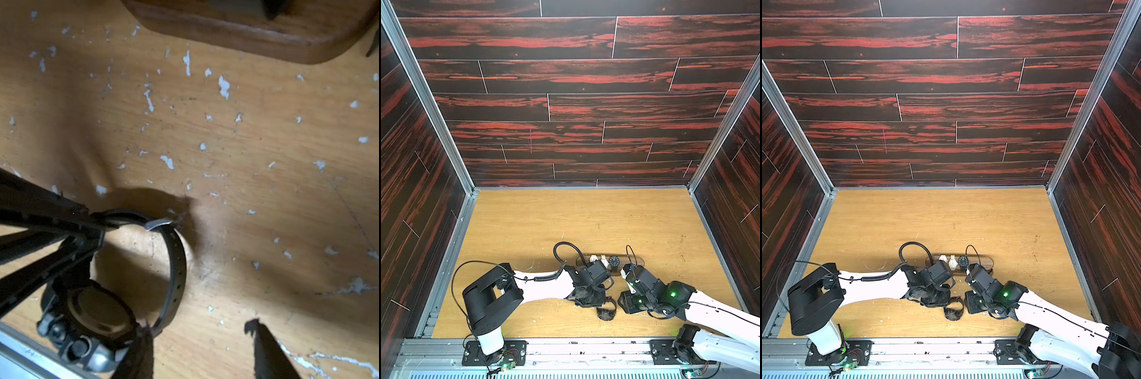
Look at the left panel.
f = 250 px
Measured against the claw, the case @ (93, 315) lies left.
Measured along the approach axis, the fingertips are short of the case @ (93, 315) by 1.2 inches.
